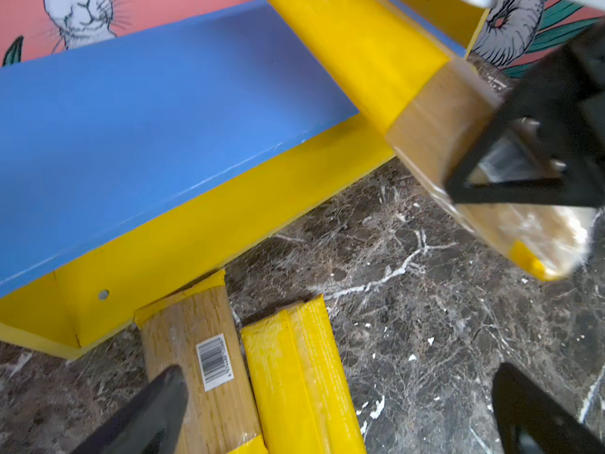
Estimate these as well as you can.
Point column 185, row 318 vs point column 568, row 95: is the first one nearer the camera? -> No.
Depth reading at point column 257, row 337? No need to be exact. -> Maybe 32 cm.
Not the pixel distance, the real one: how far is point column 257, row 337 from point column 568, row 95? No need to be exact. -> I'd say 29 cm.
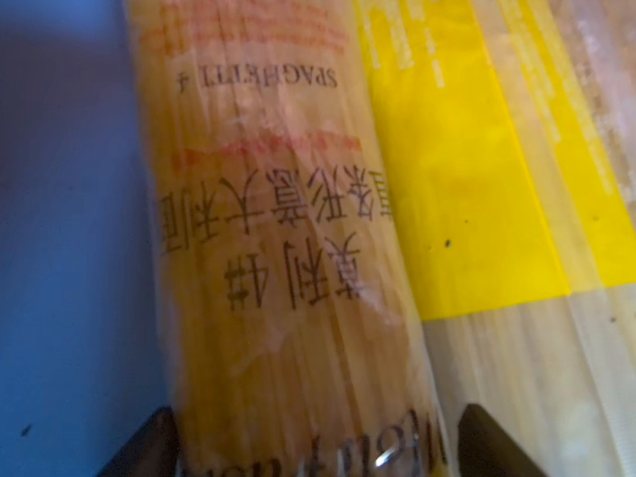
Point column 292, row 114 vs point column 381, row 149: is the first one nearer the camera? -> Yes.
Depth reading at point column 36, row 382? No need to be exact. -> Maybe 11 cm.
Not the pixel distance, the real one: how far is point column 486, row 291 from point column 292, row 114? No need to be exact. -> I'd say 7 cm.
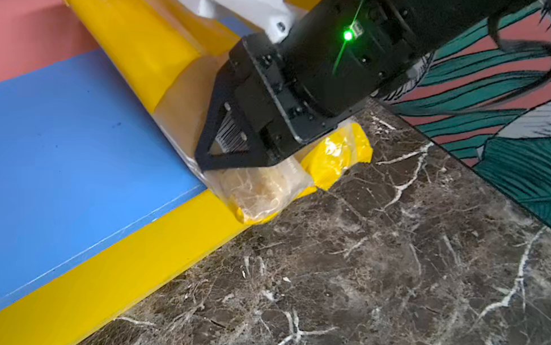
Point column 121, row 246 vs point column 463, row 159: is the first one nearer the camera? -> Yes.
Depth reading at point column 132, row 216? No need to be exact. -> Maybe 27 cm.
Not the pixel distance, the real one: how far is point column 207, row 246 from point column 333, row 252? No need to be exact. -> I'd say 16 cm.
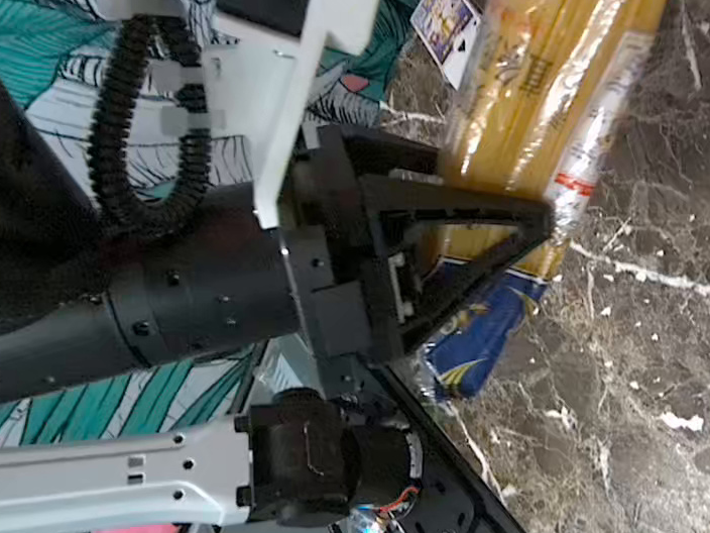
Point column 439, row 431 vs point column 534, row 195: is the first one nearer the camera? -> No.
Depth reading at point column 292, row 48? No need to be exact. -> Maybe 23 cm.
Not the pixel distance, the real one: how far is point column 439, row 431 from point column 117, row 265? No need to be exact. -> I'd say 38 cm.
